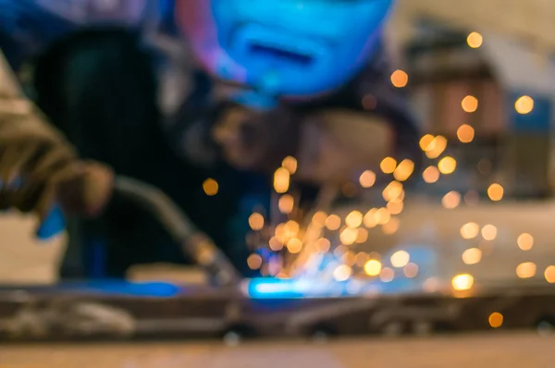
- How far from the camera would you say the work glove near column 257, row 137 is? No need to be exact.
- around 1074 mm
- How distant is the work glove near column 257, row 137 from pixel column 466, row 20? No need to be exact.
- around 364 mm
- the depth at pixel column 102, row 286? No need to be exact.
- around 1065 mm
